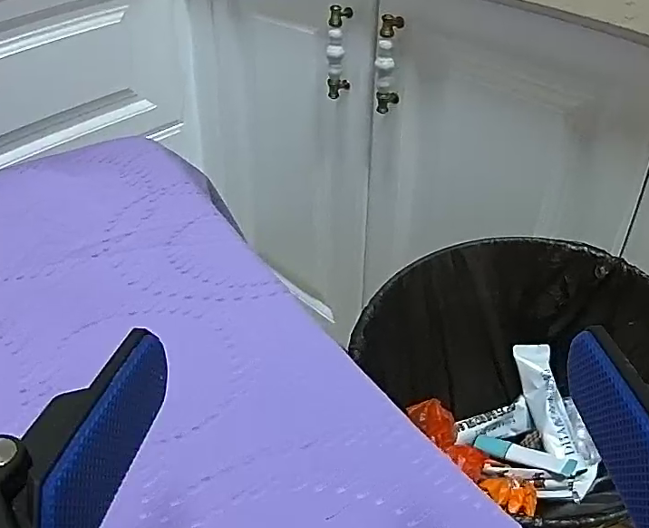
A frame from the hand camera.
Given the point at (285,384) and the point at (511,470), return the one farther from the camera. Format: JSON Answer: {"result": "point at (511,470)"}
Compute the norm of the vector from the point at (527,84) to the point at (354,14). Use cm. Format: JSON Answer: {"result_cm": 22.9}
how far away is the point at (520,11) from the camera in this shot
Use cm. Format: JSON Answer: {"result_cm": 46.7}
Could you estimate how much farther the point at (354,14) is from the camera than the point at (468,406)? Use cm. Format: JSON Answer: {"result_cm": 12.8}
